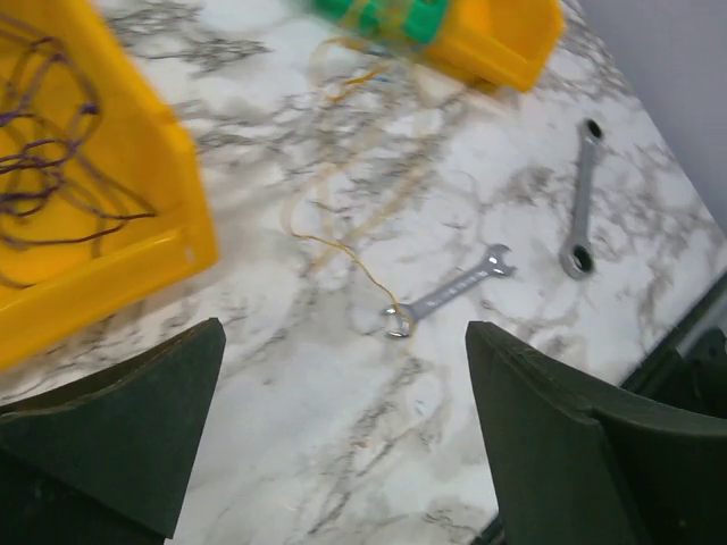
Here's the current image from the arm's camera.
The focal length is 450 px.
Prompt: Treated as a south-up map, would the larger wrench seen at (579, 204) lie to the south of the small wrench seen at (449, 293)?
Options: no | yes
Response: yes

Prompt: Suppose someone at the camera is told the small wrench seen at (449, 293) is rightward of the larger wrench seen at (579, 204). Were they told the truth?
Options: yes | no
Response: no

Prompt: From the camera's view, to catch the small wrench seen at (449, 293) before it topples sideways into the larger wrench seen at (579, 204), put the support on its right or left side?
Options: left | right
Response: right

